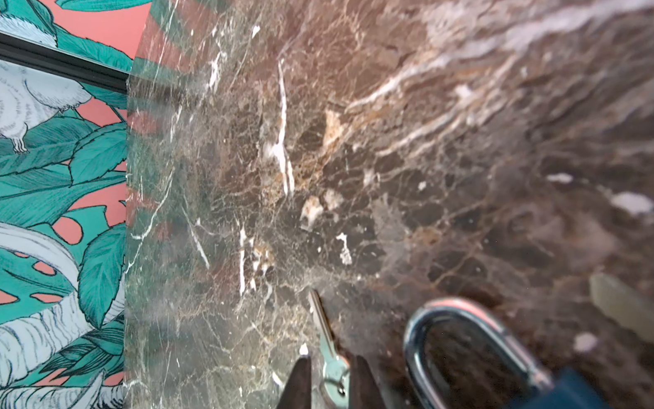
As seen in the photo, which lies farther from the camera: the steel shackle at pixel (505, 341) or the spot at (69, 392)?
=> spot at (69, 392)
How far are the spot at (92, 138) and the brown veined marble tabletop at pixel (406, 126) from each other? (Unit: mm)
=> 652
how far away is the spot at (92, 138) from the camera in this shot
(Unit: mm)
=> 534
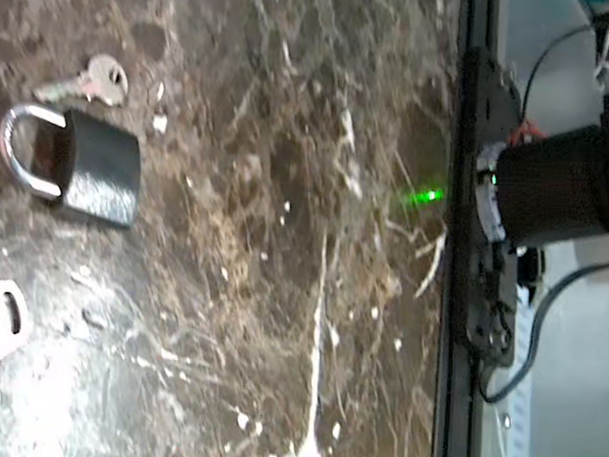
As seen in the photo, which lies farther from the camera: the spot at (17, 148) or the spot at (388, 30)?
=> spot at (388, 30)
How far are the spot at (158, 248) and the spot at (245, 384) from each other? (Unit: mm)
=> 66
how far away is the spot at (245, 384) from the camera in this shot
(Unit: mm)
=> 245
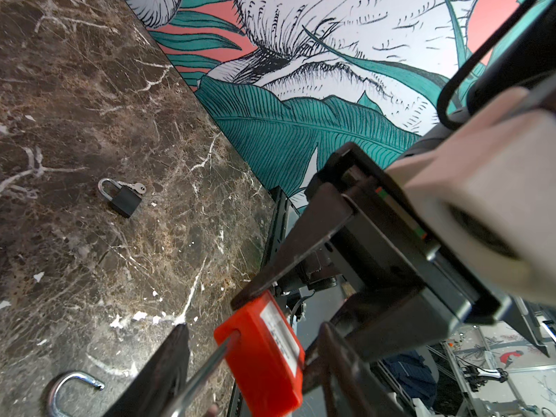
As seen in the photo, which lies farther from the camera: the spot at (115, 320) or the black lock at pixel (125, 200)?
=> black lock at pixel (125, 200)
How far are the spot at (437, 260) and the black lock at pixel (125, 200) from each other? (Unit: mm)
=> 304
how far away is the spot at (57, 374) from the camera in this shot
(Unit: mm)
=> 173
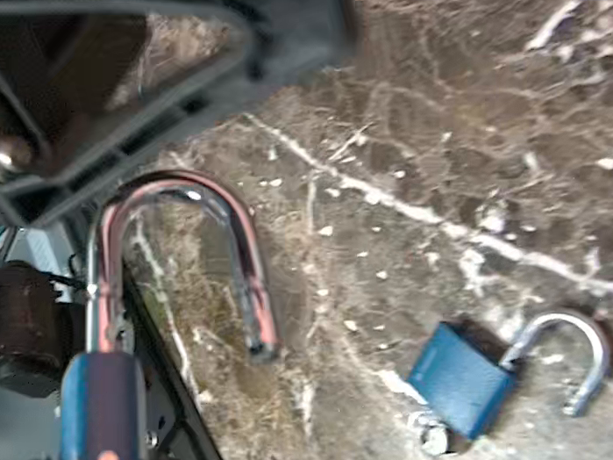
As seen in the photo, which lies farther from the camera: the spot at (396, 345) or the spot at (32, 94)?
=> spot at (396, 345)
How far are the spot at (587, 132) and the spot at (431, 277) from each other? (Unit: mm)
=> 93
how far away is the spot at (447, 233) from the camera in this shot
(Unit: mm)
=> 349
